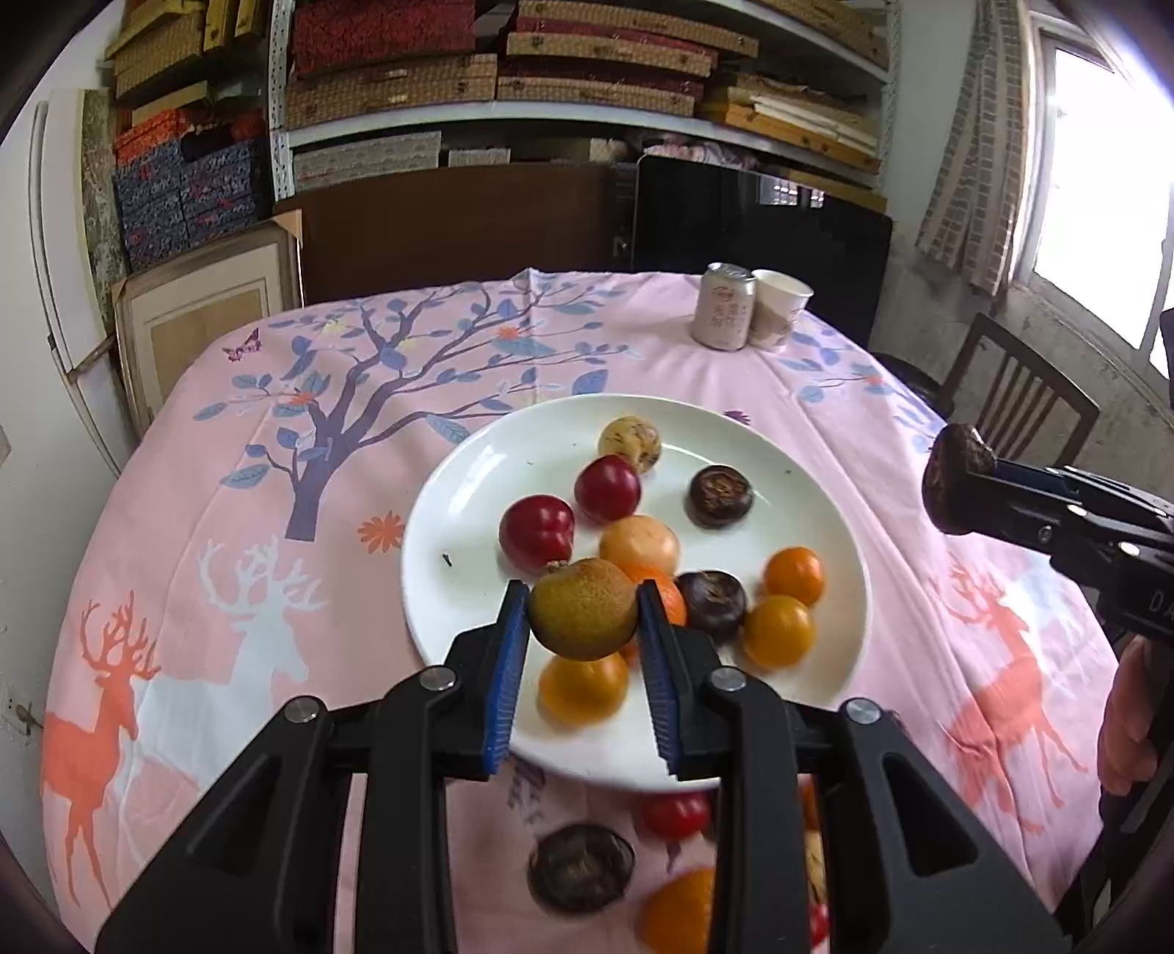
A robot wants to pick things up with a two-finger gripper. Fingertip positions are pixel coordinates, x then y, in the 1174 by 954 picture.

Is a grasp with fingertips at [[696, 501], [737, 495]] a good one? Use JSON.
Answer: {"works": false, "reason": "too_narrow"}

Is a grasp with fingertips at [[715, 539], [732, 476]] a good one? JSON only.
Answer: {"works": true}

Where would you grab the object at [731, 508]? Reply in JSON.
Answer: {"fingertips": [[673, 484], [762, 520]]}

